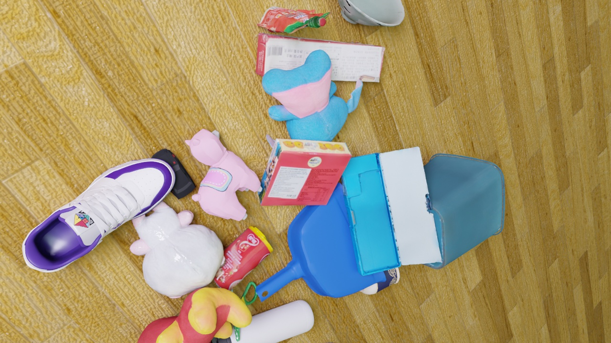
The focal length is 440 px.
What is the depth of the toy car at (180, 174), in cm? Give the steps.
Opposite edges: (159, 150), (187, 195)
Physical size ~ 8.9 cm
Size in pixels = sqrt((187 - 159)**2 + (195 - 150)**2) = 53 px
Depth = focal length * physical size / size in pixels = 440 * 8.9 / 53 = 73.9 cm
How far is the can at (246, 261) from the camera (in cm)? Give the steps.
Opposite edges: (214, 282), (264, 235)
Physical size ~ 13.1 cm
Size in pixels = sqrt((264 - 214)**2 + (282 - 235)**2) = 69 px
Depth = focal length * physical size / size in pixels = 440 * 13.1 / 69 = 83.5 cm
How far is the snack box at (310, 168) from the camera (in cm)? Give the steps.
Opposite edges: (264, 170), (344, 170)
Physical size ~ 15.1 cm
Size in pixels = 344 - 264 = 80 px
Depth = focal length * physical size / size in pixels = 440 * 15.1 / 80 = 83.0 cm
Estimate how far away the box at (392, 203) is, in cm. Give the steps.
Opposite edges: (378, 153), (399, 266)
Physical size ~ 23.9 cm
Size in pixels = sqrt((399 - 378)**2 + (266 - 153)**2) = 115 px
Depth = focal length * physical size / size in pixels = 440 * 23.9 / 115 = 91.4 cm
